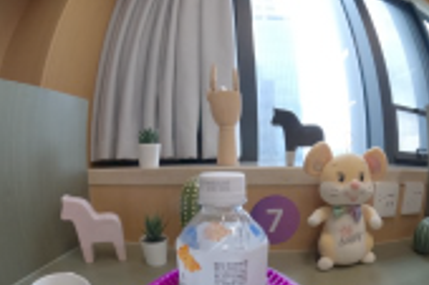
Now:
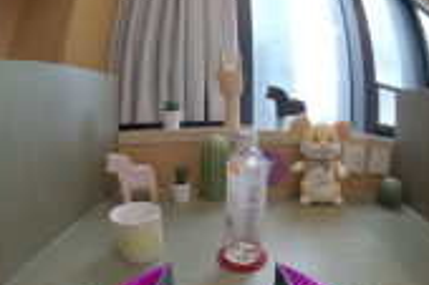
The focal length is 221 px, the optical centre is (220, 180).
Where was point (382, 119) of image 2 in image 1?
[402, 147]
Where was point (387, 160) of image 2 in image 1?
[422, 195]
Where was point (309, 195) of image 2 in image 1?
[331, 256]
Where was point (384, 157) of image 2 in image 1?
[419, 192]
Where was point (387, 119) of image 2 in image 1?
[408, 146]
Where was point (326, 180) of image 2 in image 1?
[356, 233]
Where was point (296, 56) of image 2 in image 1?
[305, 80]
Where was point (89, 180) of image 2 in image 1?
[44, 227]
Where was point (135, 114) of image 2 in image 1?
[115, 148]
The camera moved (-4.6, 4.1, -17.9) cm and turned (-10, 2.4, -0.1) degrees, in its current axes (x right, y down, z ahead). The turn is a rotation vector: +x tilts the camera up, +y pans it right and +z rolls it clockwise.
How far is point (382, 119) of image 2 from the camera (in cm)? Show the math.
In image 1: (402, 147)
Lens distortion: too large to triangulate
Estimated depth ≈ 109.2 cm
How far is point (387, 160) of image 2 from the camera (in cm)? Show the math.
In image 1: (422, 195)
Lens distortion: too large to triangulate
Estimated depth ≈ 62.9 cm
